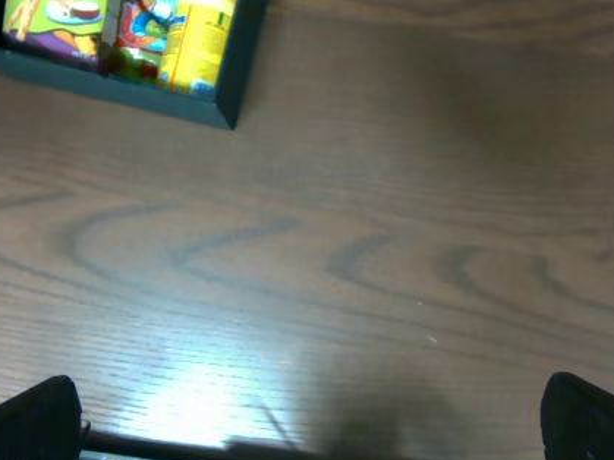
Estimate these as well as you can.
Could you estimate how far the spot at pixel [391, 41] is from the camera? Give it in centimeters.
Close to 41.7 cm.

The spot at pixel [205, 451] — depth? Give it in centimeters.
I'd say 40.1 cm.

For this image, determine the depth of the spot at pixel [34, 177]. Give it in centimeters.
Estimated at 40.9 cm.

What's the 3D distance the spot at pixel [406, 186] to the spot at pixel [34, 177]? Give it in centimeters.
Estimated: 32.2 cm.

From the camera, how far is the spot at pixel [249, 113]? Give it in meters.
Its depth is about 0.413 m.

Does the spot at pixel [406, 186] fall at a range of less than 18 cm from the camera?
nope

